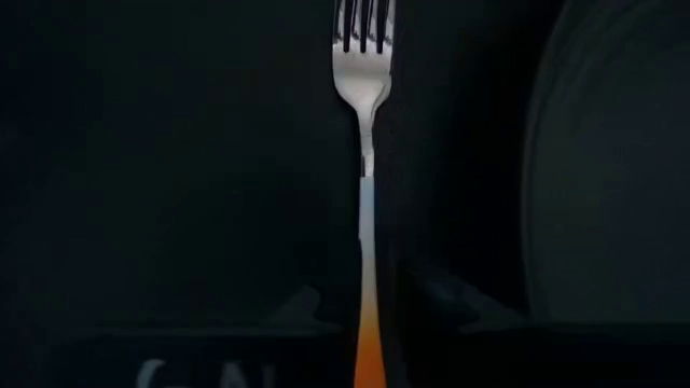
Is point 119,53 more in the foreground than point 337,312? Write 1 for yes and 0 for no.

0

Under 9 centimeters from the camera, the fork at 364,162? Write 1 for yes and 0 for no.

0

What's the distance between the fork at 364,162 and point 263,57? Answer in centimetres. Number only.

4.8

